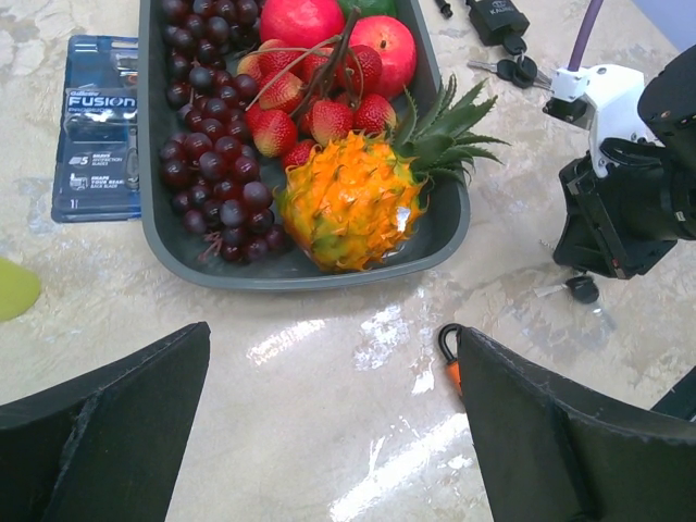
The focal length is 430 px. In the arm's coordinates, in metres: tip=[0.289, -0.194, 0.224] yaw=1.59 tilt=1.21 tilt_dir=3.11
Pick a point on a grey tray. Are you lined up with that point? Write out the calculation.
Grey tray: at (443, 227)
Going straight down, the gripper lands at: (305, 386)
Offset right in the picture ≈ 0.115 m
Offset up in the picture ≈ 0.132 m
Picture right, in the arm's axes = (cos(yaw), sin(yaw)) = (cos(1.59), sin(1.59)) = (-0.019, 1.000)
Picture up, in the arm's axes = (-sin(yaw), cos(yaw)) = (-1.000, -0.019)
Move = offset right × picture right + offset up × picture up = 0.115 × (-0.019, 1.000) + 0.132 × (-1.000, -0.019) = (-0.134, 0.112) m
Target = tip + move = (0.289, -0.194) + (-0.134, 0.112) = (0.155, -0.082) m
Distance to move = √((-0.134)² + 0.112²) = 0.175 m
Lined up (within 0.02 m)? 0.175 ≥ 0.02, so no
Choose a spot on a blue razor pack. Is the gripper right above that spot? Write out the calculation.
Blue razor pack: at (98, 176)
Going straight down, the gripper lands at: (305, 386)
Offset right in the picture ≈ -0.186 m
Offset up in the picture ≈ 0.172 m
Picture right, in the arm's axes = (cos(yaw), sin(yaw)) = (cos(1.59), sin(1.59)) = (-0.019, 1.000)
Picture up, in the arm's axes = (-sin(yaw), cos(yaw)) = (-1.000, -0.019)
Move = offset right × picture right + offset up × picture up = -0.186 × (-0.019, 1.000) + 0.172 × (-1.000, -0.019) = (-0.168, -0.189) m
Target = tip + move = (0.289, -0.194) + (-0.168, -0.189) = (0.121, -0.383) m
Distance to move = √((-0.168)² + (-0.189)²) = 0.253 m
Lined up (within 0.02 m)? 0.253 ≥ 0.02, so no
